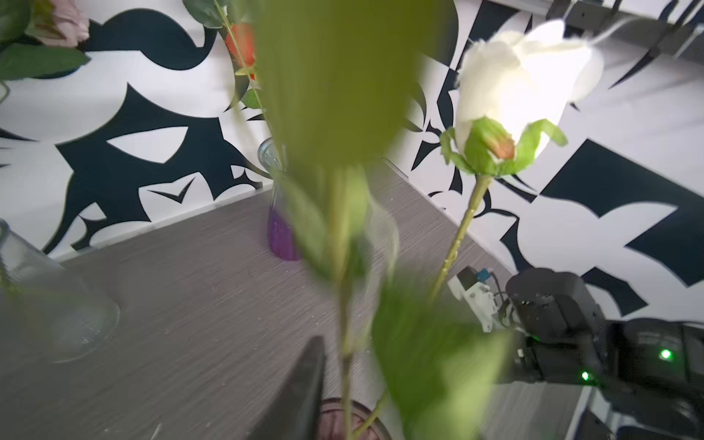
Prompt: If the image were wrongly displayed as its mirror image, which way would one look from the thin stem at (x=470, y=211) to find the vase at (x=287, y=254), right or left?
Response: right

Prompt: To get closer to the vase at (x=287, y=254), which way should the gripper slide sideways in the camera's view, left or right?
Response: left

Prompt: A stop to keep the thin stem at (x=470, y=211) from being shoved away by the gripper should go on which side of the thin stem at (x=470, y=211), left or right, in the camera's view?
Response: right

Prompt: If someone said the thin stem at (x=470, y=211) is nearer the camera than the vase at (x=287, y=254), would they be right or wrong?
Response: right

